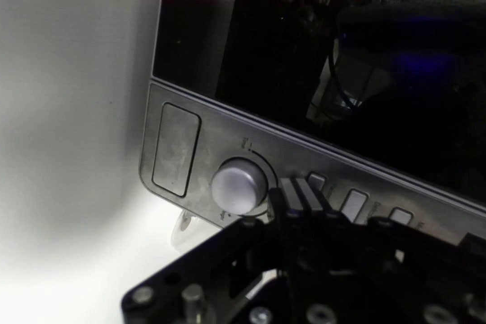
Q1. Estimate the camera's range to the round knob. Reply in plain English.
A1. Approximately 18.5 cm.

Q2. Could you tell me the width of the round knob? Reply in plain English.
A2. It measures about 3.1 cm.

